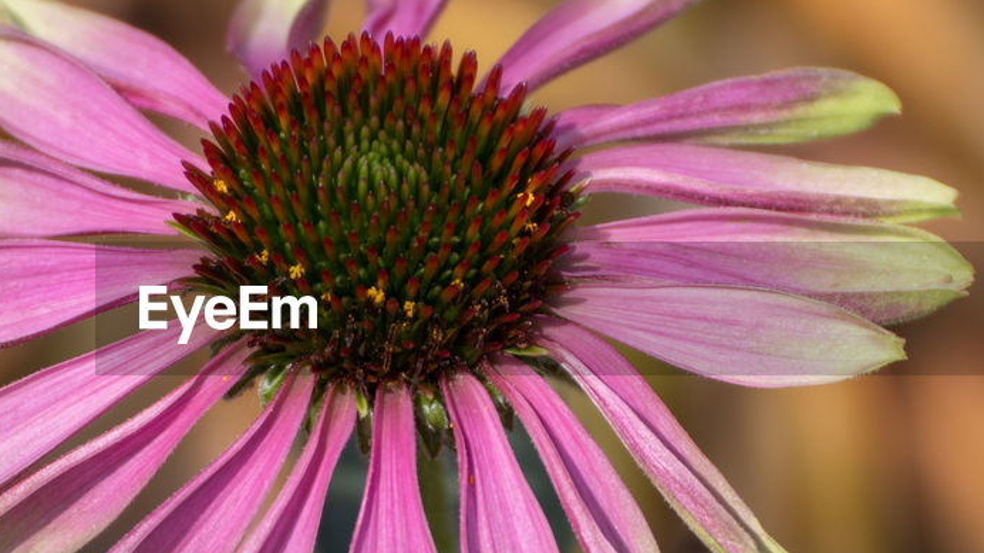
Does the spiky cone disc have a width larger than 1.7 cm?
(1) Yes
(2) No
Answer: (1)
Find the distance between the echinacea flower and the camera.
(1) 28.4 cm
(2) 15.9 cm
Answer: (2)
